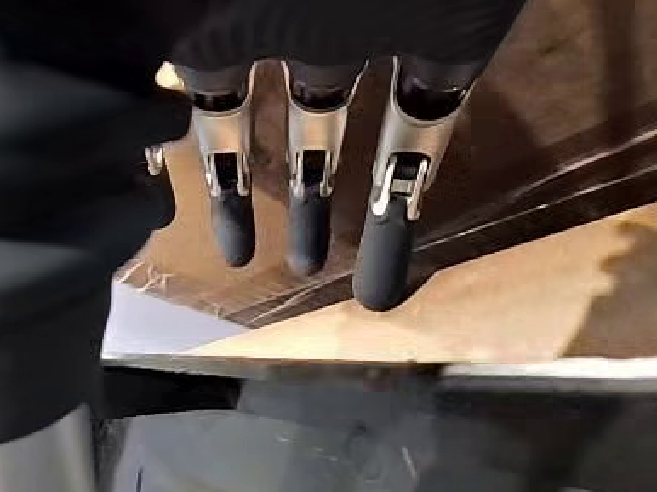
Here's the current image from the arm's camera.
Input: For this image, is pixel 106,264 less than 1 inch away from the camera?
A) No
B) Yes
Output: A) No
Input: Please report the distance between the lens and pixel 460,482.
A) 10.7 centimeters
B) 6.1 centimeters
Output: A) 10.7 centimeters
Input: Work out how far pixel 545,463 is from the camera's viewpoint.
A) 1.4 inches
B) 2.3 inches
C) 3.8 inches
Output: C) 3.8 inches
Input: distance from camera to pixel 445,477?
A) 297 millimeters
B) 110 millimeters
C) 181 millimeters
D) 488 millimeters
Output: B) 110 millimeters
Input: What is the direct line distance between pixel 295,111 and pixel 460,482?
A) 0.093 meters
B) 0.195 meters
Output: A) 0.093 meters
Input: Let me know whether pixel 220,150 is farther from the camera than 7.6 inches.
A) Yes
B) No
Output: B) No
